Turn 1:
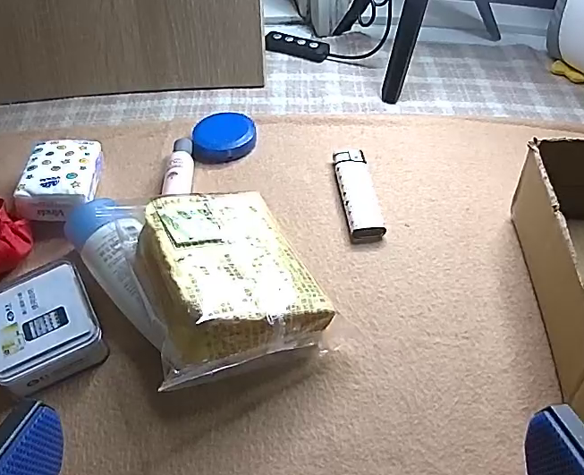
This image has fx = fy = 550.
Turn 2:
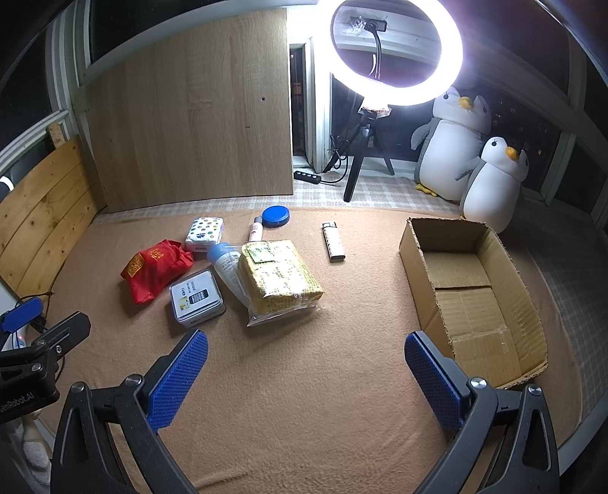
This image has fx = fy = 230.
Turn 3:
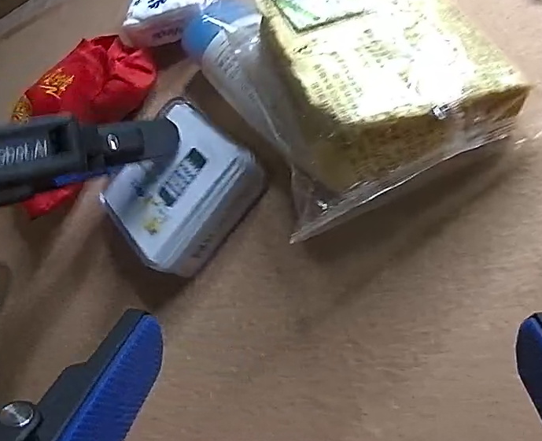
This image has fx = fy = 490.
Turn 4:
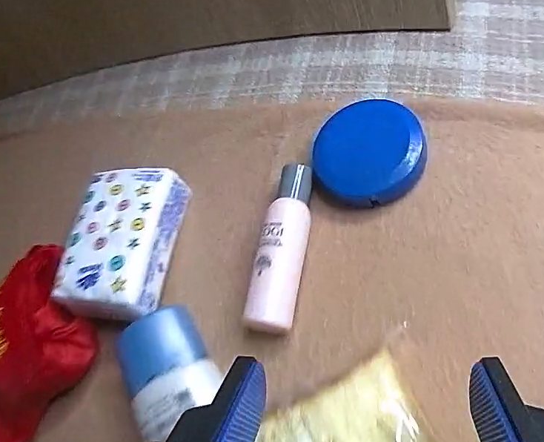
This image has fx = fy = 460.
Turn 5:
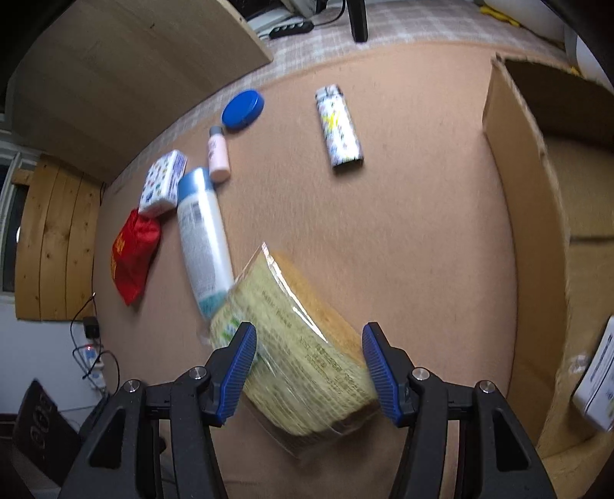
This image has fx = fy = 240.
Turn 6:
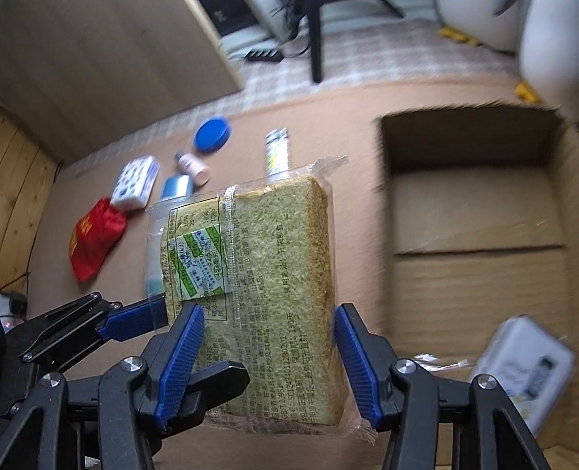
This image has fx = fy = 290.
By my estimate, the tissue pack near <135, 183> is 0.342 metres from the camera.
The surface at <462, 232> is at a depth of 0.197 metres.
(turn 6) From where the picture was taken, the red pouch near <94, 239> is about 0.332 metres away.
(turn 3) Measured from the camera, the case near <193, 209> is 0.214 metres away.
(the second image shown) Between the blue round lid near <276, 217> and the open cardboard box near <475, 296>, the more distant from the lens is the blue round lid.
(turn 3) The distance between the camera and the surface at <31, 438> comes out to 0.071 metres.
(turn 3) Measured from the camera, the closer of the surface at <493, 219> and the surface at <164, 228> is the surface at <493, 219>.
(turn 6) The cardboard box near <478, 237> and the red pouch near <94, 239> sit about 0.435 metres from each other.
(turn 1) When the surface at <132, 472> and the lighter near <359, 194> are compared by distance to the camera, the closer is the surface at <132, 472>.
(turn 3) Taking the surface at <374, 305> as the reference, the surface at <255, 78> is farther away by 0.030 metres.
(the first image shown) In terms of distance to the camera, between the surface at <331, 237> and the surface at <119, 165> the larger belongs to the surface at <119, 165>.
